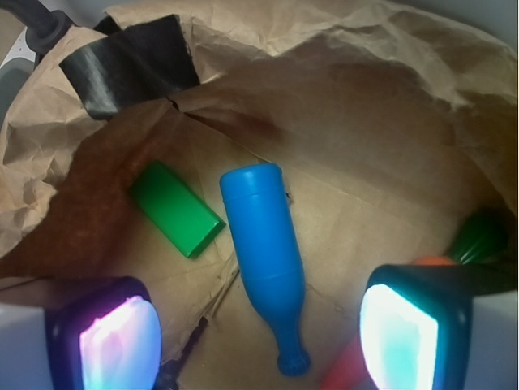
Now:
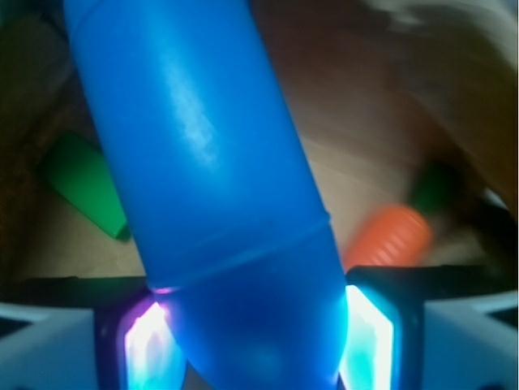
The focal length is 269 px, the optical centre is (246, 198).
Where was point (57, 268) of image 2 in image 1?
[137, 273]
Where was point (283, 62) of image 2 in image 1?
[345, 114]
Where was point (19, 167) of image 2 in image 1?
[113, 187]
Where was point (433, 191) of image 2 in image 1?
[483, 243]
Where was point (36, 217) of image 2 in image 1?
[124, 229]
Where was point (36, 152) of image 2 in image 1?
[128, 176]
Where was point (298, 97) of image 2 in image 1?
[356, 144]
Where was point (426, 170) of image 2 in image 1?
[479, 221]
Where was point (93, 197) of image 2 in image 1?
[173, 220]
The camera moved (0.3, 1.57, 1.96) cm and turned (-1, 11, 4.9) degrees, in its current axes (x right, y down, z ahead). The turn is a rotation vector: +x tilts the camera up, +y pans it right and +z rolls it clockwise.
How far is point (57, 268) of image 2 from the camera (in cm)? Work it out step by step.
Same point in image 1: (137, 273)
Lens distortion: too large to triangulate
Estimated depth: about 13.9 cm
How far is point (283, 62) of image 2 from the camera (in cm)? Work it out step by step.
Same point in image 1: (345, 114)
Lens distortion: small
With the camera's turn undone = (345, 114) rotated by (1, -11, -4.9) degrees = (283, 107)
Parallax in y = 107 - 62 = 45 px
Pixels from centre = 107 - 198 = -91 px
Depth = (focal length * move down - pixels from centre * move ahead) / parallax = (269 * 1.57 - (-91) * 1.96) / 45 = (422.33 - (-178.36)) / 45 = 600.69 / 45 = 13.3 cm
